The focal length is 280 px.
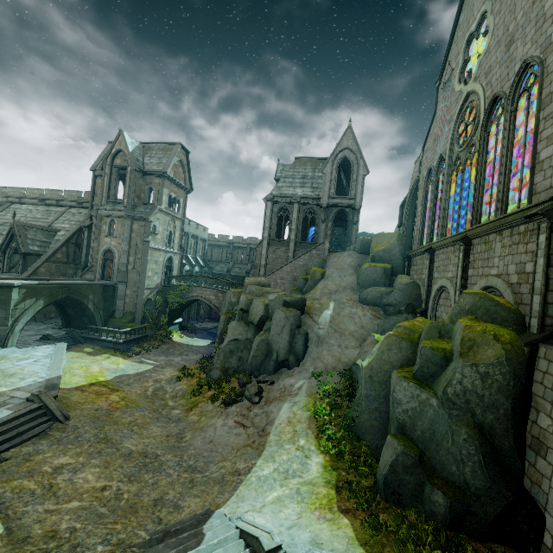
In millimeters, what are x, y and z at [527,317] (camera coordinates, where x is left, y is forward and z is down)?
(-9291, 10234, 1519)

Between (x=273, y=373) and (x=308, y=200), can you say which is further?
(x=308, y=200)

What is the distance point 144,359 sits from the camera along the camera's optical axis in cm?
2488

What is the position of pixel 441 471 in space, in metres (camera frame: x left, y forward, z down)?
(-5.25, 8.81, 6.21)

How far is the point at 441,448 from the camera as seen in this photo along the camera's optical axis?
8953 millimetres

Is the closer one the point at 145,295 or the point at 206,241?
the point at 145,295

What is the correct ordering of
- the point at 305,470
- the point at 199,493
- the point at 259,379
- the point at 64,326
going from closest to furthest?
the point at 199,493
the point at 305,470
the point at 259,379
the point at 64,326

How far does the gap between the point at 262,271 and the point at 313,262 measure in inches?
284

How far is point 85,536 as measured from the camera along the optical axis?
7980 millimetres

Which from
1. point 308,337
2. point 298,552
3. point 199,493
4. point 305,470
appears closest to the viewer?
point 298,552

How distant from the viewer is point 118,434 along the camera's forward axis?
1313 cm

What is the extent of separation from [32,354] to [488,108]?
32.6m

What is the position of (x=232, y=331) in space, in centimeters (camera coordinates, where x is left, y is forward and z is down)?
(344, 2181, 433)

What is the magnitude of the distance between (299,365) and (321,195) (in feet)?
72.0

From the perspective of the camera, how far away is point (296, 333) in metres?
18.0

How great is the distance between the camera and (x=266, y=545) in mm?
6973

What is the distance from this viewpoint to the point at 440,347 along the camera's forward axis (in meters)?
10.1

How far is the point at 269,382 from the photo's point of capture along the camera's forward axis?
17203 millimetres

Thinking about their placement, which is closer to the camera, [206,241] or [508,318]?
[508,318]

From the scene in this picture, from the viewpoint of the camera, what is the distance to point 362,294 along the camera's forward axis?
22.3 metres

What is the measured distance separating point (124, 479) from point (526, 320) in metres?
16.2

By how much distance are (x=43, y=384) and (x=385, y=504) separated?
1775 cm

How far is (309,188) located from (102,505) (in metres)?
32.7
